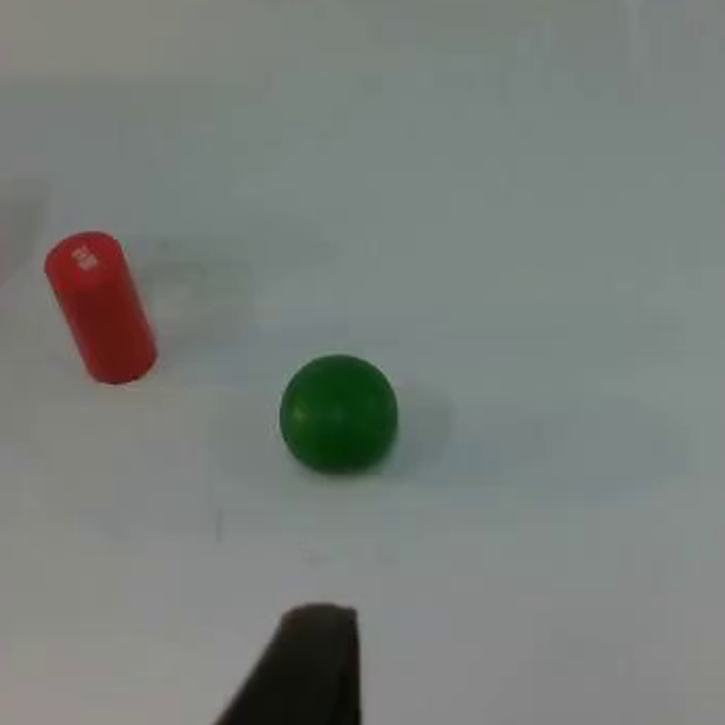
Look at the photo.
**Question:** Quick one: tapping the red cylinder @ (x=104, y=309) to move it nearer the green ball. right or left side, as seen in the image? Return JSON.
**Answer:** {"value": "left"}

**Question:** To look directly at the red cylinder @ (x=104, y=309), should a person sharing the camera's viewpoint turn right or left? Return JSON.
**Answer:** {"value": "left"}

